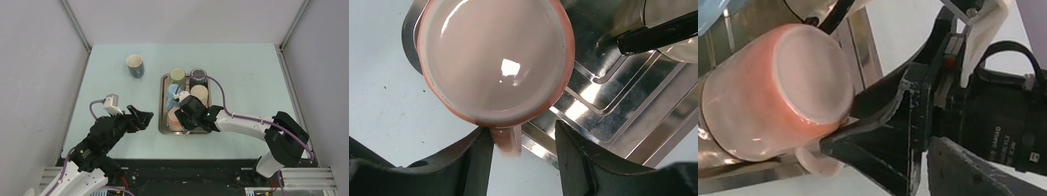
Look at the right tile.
Query: Width of the mug @ (x=777, y=103) greater than 50 millimetres? Write 1 for yes and 0 for no.
Result: 1
Query: How long is it, the mug @ (x=777, y=103)?
Result: About 116 millimetres
Query: Find the depth of the mug @ (x=777, y=103).
Result: About 298 millimetres
